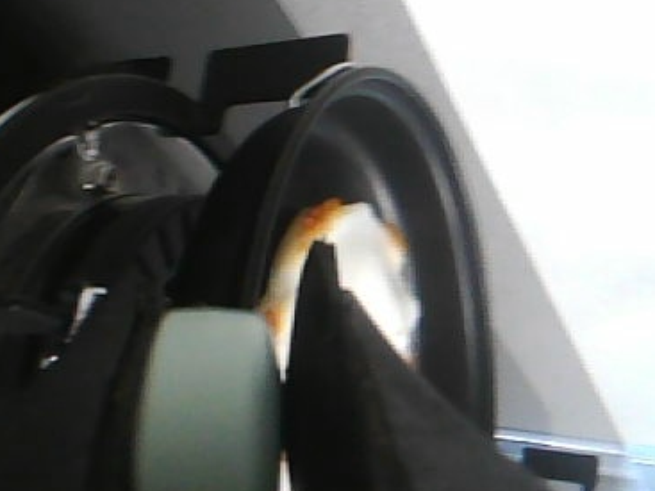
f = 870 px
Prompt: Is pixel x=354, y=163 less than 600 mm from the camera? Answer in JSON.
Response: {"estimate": true}

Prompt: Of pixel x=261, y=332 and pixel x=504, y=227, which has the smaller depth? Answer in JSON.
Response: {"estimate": "pixel x=261, y=332"}

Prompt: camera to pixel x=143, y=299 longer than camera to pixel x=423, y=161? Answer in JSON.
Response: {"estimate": false}

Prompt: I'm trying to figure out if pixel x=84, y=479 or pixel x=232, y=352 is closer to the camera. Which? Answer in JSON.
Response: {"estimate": "pixel x=84, y=479"}

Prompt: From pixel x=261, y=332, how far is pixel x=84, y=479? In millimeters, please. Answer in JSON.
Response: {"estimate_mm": 39}

